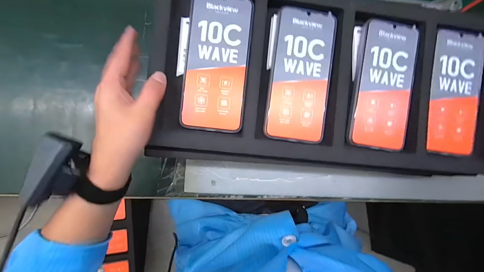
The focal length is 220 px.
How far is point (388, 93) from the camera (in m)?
0.299
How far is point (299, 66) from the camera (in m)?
0.286
